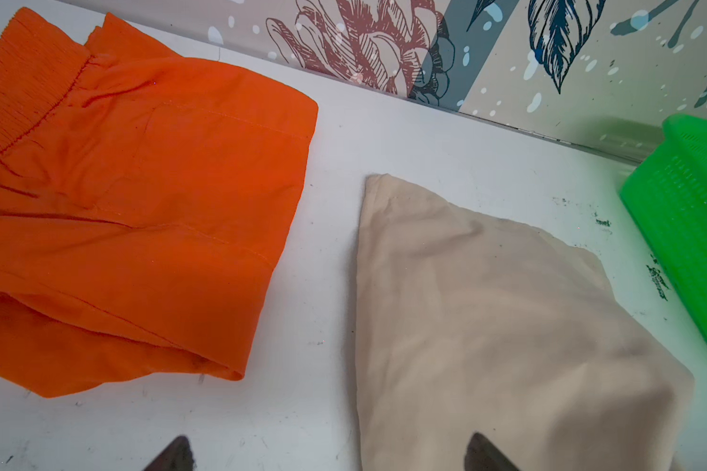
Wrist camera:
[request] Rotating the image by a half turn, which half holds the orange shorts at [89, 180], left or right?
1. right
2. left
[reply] 1
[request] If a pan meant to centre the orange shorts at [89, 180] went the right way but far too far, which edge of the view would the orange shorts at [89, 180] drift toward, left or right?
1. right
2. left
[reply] 1
